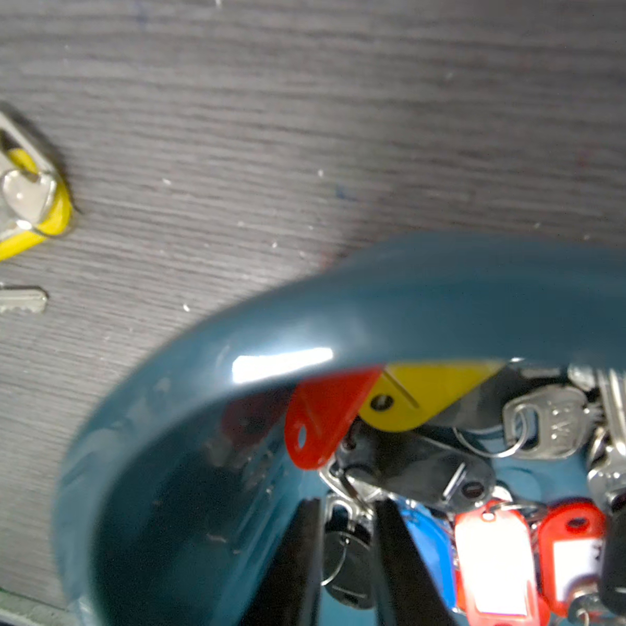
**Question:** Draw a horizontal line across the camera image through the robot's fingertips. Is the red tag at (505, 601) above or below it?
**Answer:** Below.

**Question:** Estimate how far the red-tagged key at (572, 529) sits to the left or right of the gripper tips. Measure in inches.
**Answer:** Right by 2.5 inches.

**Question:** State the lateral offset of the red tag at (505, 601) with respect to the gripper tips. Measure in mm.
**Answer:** Right by 50 millimeters.

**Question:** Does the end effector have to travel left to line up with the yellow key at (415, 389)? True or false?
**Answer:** False.

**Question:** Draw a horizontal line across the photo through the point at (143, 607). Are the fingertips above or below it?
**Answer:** Above.

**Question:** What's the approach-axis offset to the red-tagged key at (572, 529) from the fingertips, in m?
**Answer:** About 0.006 meters.

